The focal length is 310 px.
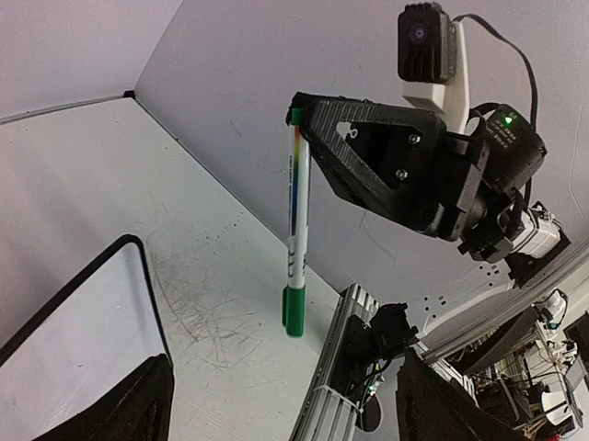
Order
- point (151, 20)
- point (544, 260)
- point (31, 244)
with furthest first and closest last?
point (151, 20), point (544, 260), point (31, 244)

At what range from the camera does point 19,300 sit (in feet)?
0.888

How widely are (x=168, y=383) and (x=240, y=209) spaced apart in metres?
0.590

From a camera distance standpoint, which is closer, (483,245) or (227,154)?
(483,245)

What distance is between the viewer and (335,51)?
538mm

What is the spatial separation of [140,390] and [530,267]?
530 millimetres

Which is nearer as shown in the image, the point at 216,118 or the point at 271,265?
the point at 271,265

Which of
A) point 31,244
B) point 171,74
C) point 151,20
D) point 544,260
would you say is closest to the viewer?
point 31,244

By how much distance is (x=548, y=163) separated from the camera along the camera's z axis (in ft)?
1.558

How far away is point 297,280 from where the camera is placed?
177mm

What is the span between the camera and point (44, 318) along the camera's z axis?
138mm

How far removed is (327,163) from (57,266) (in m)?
0.379

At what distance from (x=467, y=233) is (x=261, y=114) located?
19.42 inches

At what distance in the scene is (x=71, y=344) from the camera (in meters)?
0.160

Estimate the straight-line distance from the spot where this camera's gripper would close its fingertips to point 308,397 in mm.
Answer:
436

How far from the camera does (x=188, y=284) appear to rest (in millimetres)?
464

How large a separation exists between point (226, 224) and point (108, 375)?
42.8 centimetres

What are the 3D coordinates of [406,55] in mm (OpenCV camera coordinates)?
(79, -105, 178)

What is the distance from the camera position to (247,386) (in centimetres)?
40.3

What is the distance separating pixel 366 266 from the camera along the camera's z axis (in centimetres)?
69.1

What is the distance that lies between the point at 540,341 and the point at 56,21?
145.24 inches

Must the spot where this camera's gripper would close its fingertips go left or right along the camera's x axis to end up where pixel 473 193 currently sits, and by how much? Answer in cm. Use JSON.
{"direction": "right", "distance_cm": 10.8}

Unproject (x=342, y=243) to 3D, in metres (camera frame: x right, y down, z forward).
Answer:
(0.124, 0.065, 0.684)

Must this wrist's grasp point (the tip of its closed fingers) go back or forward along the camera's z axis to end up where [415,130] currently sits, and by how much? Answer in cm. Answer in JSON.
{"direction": "forward", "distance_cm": 6.5}

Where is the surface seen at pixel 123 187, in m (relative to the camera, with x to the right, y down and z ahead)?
(-0.286, -0.047, 0.499)

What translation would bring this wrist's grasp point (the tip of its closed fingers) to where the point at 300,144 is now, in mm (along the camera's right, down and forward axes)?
(6, -85, 53)

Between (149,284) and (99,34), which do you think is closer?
(149,284)
